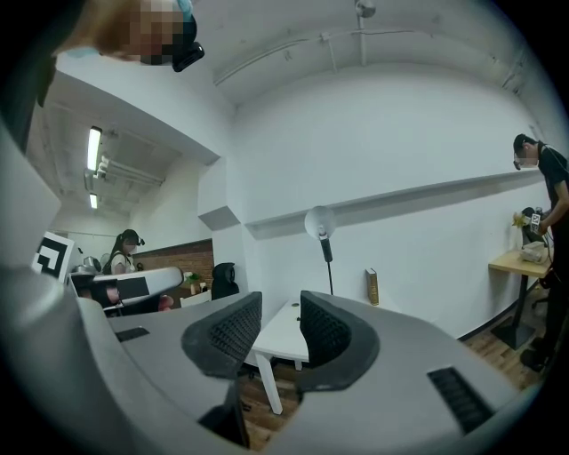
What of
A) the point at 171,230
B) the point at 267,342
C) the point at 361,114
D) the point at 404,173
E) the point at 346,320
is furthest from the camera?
the point at 171,230

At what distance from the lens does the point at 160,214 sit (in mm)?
2095

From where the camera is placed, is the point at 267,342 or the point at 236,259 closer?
the point at 267,342

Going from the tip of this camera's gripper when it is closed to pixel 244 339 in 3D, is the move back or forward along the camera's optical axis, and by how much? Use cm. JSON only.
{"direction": "back", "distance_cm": 2.9}

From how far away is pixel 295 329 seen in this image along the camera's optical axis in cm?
63.3

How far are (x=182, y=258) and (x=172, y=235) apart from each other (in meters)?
0.38

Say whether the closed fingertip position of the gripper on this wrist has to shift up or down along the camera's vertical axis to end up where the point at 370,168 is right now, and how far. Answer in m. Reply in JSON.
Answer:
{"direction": "up", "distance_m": 0.457}

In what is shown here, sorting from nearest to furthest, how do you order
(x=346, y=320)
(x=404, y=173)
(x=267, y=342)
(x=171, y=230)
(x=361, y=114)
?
(x=346, y=320) → (x=267, y=342) → (x=404, y=173) → (x=361, y=114) → (x=171, y=230)

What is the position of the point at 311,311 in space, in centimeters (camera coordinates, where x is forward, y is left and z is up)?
(8.7, -2.0, -6.2)

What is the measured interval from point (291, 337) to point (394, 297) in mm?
810

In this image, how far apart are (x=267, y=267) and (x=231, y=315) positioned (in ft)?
3.82

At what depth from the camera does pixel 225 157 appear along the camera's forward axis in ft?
3.65

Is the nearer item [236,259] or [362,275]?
[362,275]

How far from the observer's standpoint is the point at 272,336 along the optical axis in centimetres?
57.5

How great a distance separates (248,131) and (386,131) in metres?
1.35

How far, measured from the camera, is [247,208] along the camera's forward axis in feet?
3.79

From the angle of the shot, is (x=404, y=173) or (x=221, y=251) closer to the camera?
(x=404, y=173)

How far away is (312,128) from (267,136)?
451 mm

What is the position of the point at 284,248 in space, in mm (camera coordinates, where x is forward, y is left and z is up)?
(1146, -4, -193)

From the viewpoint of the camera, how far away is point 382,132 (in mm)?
776

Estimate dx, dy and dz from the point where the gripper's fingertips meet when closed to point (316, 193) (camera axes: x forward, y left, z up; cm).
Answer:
(82.6, -24.6, 28.9)

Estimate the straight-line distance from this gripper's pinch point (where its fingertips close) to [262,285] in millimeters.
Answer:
1193

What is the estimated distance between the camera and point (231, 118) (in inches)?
54.41

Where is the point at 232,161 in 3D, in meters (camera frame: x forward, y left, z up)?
(1.180, 0.493, 0.627)

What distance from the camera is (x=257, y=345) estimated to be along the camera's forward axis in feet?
1.66

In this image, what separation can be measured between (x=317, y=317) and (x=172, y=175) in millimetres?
3141

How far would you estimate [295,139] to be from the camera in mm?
1055
